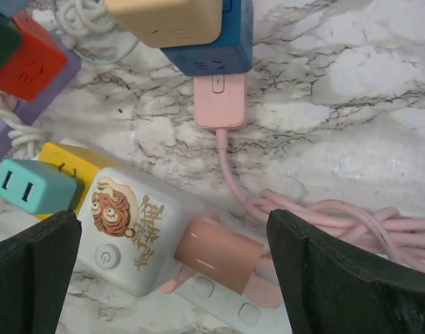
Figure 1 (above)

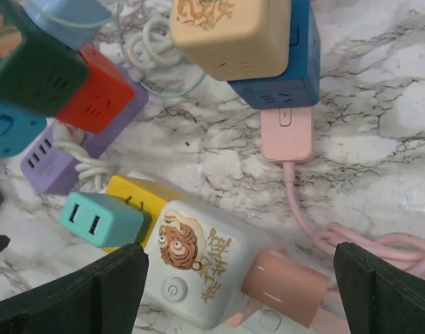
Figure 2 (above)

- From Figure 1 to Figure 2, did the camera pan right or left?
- left
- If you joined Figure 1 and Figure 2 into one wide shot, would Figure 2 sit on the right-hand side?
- no
